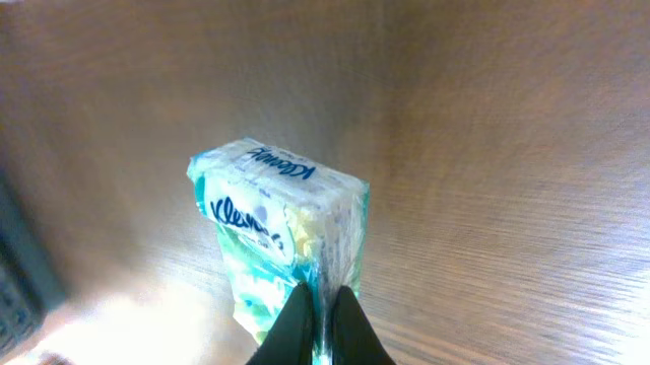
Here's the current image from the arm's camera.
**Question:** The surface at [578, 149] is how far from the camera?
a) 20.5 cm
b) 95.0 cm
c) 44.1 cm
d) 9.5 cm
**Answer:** d) 9.5 cm

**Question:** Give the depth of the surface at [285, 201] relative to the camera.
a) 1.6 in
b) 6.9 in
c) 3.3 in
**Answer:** c) 3.3 in

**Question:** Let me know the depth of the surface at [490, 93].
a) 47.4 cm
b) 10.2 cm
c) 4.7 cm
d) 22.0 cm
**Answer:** b) 10.2 cm

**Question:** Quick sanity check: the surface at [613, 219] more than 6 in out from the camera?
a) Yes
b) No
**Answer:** b) No

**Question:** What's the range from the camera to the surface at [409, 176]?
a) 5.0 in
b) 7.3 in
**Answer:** a) 5.0 in

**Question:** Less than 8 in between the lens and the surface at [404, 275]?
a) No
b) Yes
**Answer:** b) Yes

